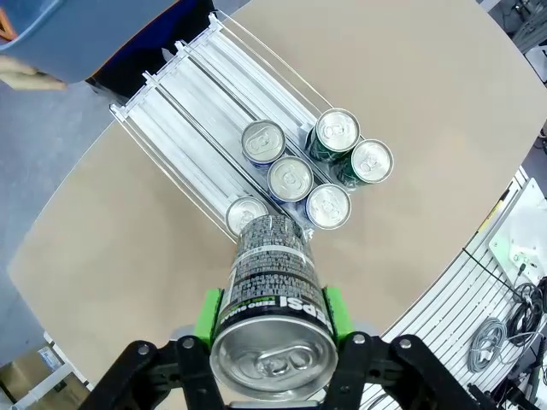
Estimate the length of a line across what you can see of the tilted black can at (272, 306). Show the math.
Physical span ≈ 4.3 cm
Opposite edges: (220, 306), (326, 306)
Span in pixels = 326 - 220 = 106 px
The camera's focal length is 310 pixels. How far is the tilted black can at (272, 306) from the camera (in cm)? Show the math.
Depth = focal length * physical span / span in pixels = 310 * 4.3 / 106 = 12.6 cm
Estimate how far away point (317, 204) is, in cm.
33.9
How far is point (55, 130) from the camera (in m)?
1.36
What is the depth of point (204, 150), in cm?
47.8
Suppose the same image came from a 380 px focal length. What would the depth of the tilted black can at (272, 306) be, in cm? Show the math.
Depth = focal length * physical span / span in pixels = 380 * 4.3 / 106 = 15.4 cm
